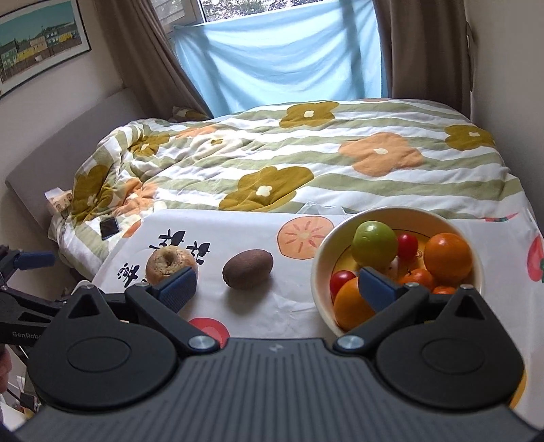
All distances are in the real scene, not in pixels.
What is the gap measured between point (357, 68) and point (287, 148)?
86.1cm

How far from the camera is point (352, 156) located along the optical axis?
2.676 feet

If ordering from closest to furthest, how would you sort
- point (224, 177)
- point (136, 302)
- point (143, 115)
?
point (136, 302) → point (224, 177) → point (143, 115)

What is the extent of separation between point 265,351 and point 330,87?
164.0 cm

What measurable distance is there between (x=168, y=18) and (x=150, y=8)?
179 mm

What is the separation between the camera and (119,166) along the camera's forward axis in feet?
3.37

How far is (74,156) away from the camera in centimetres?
105.8

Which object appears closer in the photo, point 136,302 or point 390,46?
point 136,302

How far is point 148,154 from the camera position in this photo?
3.836 feet

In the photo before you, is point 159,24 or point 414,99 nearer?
point 414,99

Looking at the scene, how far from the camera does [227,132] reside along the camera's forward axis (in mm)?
1200

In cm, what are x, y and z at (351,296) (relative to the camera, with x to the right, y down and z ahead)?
(7.2, 8.3, 22.0)

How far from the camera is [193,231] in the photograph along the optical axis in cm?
42.7

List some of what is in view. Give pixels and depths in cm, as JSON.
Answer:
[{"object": "green apple", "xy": [375, 245], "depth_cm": 26.4}]

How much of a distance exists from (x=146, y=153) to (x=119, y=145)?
0.557ft

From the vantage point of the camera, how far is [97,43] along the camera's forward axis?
3.805 ft

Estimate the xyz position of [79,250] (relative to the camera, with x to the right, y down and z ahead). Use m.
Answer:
(-0.763, 0.164, 0.766)

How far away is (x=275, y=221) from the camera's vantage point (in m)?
0.40
